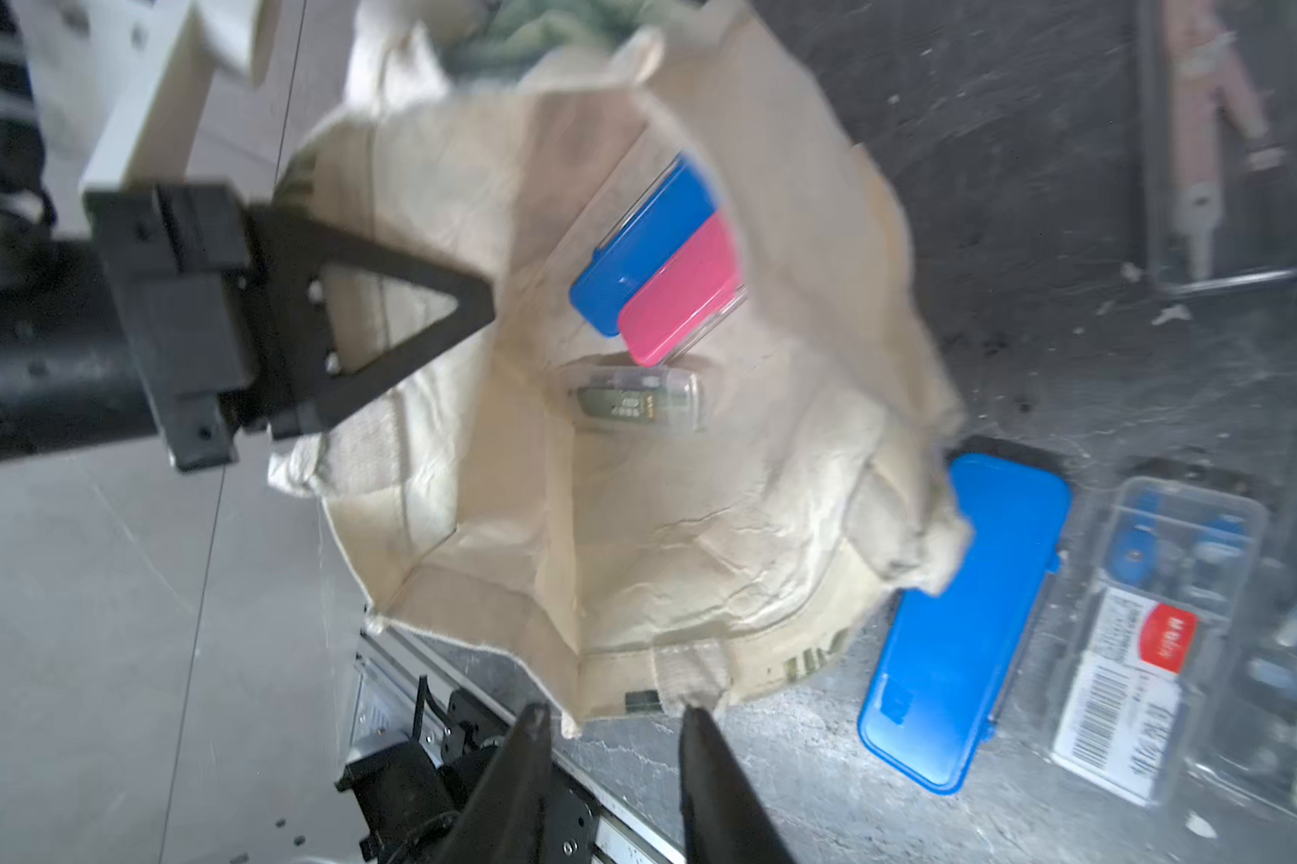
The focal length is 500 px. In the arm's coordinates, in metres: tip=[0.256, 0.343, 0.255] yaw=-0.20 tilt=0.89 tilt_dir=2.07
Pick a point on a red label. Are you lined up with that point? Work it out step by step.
Red label: pixel (1167, 636)
Spot straight below the gripper: (839, 631)
Gap right in the image ≈ 0.105 m
Gap up in the image ≈ -0.004 m
Image right, in the arm's axes = (cos(yaw), sin(yaw)) = (cos(-0.20), sin(-0.20)) = (0.980, -0.199)
Image up, in the arm's axes = (-sin(yaw), cos(yaw)) = (0.199, 0.980)
Move = gap right × image right + gap up × image up = 0.105 × (0.980, -0.199) + (-0.004) × (0.199, 0.980) = (0.102, -0.025) m
New position = tip + move = (0.256, 0.343) + (0.102, -0.025) = (0.358, 0.318) m
Length of the move = √(0.102² + (-0.025)²) = 0.105 m
Lined up (within 0.02 m)? 0.105 ≥ 0.02, so no
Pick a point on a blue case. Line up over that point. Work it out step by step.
Blue case: pixel (945, 663)
Spot straight below the gripper: (839, 631)
Gap right in the image ≈ 0.022 m
Gap up in the image ≈ -0.024 m
Image right, in the arm's axes = (cos(yaw), sin(yaw)) = (cos(-0.20), sin(-0.20)) = (0.980, -0.199)
Image up, in the arm's axes = (-sin(yaw), cos(yaw)) = (0.199, 0.980)
Move = gap right × image right + gap up × image up = 0.022 × (0.980, -0.199) + (-0.024) × (0.199, 0.980) = (0.017, -0.028) m
New position = tip + move = (0.256, 0.343) + (0.017, -0.028) = (0.273, 0.315) m
Length of the move = √(0.017² + (-0.028)²) = 0.033 m
Lined up to begin with (within 0.02 m)? 0.033 ≥ 0.02, so no
